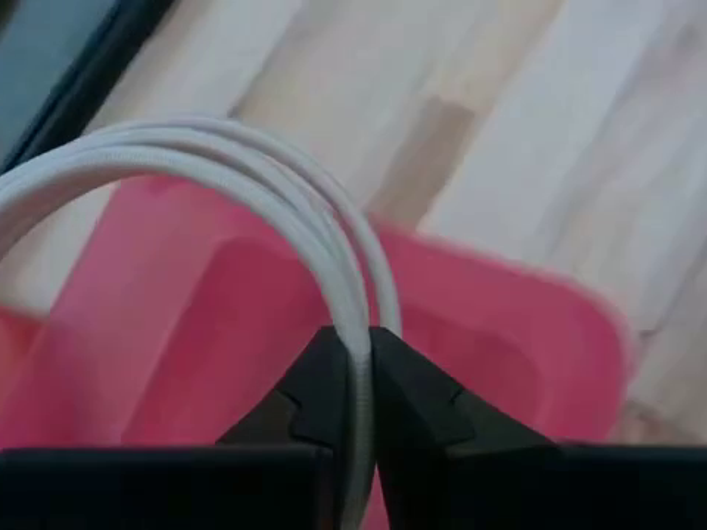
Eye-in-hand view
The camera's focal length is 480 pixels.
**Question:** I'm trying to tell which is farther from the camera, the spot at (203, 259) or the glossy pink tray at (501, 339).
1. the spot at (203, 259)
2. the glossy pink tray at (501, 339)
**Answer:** 1.

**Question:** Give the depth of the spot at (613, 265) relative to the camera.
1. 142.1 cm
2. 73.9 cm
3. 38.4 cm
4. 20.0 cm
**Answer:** 4.

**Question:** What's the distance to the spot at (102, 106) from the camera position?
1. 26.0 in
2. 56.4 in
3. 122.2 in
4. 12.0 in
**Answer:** 4.

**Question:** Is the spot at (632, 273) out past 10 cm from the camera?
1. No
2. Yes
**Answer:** 2.

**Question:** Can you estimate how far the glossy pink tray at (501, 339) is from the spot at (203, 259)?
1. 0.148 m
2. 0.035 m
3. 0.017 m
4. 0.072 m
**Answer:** 1.

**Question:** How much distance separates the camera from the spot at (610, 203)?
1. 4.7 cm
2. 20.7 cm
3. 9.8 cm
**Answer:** 2.

